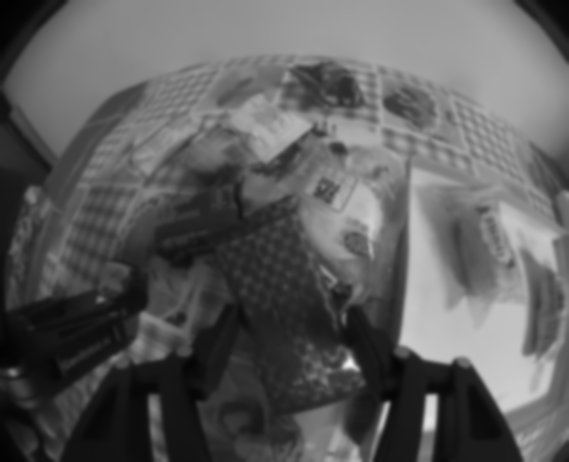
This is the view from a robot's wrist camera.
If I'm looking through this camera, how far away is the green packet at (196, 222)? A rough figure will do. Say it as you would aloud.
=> fifteen centimetres
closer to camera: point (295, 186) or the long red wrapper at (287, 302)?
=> the long red wrapper at (287, 302)
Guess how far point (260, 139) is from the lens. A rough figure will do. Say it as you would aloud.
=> twenty centimetres
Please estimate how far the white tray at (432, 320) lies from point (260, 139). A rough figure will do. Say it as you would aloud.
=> twenty-one centimetres
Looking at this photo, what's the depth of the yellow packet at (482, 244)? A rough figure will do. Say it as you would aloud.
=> eleven centimetres
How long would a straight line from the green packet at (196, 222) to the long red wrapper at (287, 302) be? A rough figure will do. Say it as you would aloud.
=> nine centimetres
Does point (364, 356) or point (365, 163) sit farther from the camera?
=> point (365, 163)
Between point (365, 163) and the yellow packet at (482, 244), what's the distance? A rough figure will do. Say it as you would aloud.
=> ten centimetres
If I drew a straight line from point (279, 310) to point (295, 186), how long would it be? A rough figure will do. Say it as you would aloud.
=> eight centimetres
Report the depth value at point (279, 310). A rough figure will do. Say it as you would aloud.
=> eleven centimetres
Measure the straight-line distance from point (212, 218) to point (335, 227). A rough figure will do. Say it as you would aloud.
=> eight centimetres
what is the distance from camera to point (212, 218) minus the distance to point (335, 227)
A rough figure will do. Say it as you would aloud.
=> three centimetres
